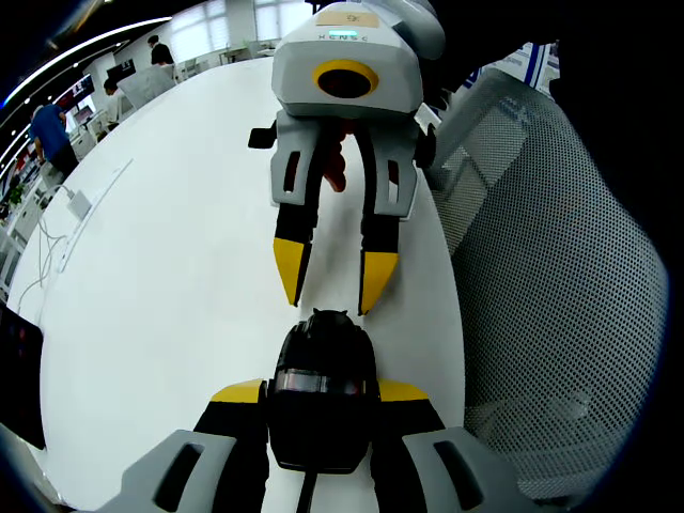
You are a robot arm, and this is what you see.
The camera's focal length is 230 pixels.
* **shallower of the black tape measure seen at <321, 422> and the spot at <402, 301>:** the black tape measure seen at <321, 422>
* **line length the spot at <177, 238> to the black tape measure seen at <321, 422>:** 23.7 cm
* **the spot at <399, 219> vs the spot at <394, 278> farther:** the spot at <394, 278>
